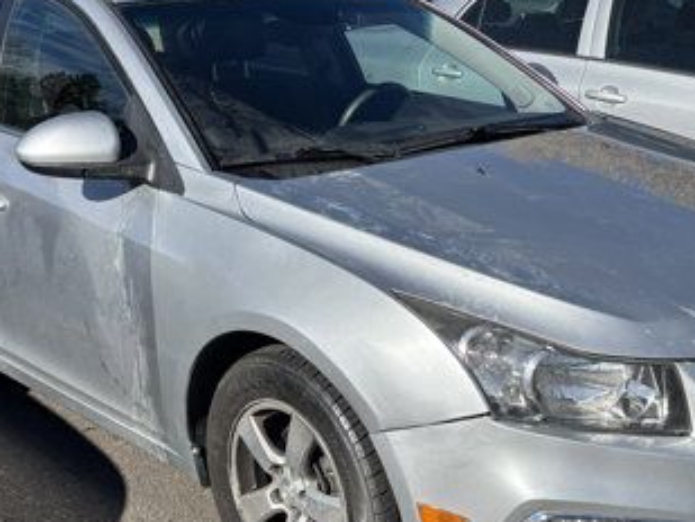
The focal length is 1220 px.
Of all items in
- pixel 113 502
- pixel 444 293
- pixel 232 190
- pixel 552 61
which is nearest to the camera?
pixel 444 293

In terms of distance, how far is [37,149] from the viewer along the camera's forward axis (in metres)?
3.44

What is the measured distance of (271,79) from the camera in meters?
3.81

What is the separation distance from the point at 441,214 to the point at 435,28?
4.89 ft

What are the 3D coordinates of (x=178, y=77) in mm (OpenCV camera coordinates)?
(-499, -541, 3680)

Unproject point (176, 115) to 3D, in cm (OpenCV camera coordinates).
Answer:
(-49, -41, 355)

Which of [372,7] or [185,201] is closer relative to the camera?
[185,201]

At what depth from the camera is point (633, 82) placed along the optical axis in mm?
6011

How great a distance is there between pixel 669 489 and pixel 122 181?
1811 mm

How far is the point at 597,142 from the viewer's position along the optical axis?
3.89 m

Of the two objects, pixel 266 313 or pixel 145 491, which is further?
pixel 145 491

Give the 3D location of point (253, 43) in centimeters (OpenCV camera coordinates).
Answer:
(-30, -68, 390)

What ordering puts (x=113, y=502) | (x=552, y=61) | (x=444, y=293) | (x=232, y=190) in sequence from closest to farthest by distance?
(x=444, y=293) → (x=232, y=190) → (x=113, y=502) → (x=552, y=61)

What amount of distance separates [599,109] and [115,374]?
3276 millimetres

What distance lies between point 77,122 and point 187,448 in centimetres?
97

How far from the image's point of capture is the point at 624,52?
20.2ft

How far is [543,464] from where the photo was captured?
2652 millimetres

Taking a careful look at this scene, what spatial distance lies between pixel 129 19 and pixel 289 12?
55 centimetres

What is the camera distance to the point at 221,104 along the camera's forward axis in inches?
144

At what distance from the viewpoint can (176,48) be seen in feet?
12.5

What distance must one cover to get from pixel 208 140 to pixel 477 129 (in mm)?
887

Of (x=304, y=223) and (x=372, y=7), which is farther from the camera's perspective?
(x=372, y=7)

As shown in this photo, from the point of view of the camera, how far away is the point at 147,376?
3541 millimetres
